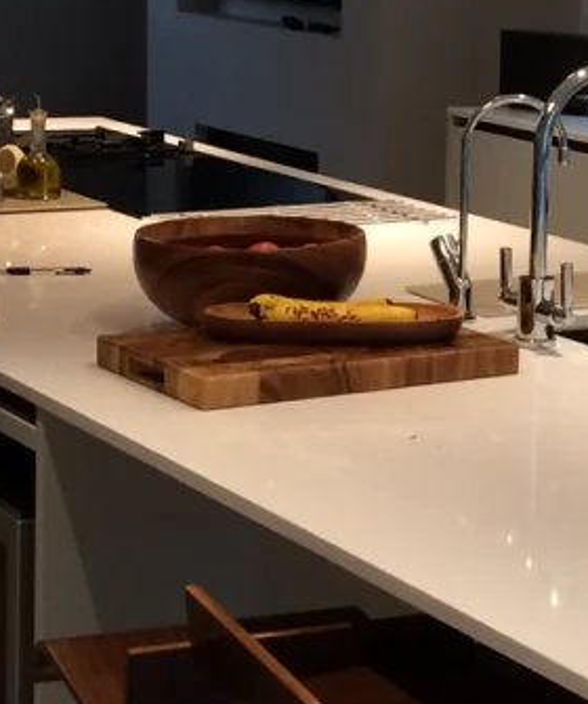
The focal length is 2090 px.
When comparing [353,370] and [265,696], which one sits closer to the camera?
[265,696]

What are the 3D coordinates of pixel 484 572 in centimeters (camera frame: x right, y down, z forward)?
(18, 21, 199)

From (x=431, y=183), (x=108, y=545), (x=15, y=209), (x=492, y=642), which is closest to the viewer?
(x=492, y=642)

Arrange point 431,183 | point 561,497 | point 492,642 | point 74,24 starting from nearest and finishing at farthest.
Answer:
point 492,642, point 561,497, point 431,183, point 74,24

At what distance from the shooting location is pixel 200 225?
327 centimetres

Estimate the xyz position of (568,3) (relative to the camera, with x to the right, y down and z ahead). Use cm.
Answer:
(95, -121, 718)

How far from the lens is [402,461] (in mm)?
2379

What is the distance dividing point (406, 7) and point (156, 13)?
5.96 feet

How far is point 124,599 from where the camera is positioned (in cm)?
272

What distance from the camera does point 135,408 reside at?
255 cm

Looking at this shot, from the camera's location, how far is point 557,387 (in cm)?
277

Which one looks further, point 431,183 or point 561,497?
point 431,183

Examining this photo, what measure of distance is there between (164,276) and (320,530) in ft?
2.76

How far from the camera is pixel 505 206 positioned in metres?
6.09

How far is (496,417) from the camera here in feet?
8.53

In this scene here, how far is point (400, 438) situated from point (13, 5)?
302 inches

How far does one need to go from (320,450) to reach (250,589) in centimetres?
48

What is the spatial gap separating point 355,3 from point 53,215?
3.56 metres

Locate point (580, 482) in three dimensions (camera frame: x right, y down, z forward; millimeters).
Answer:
(315, 143, 2313)

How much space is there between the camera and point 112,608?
2.71 meters

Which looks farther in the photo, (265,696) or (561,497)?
(561,497)

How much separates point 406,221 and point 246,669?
2.10m

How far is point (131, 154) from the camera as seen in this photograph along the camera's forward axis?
4780mm
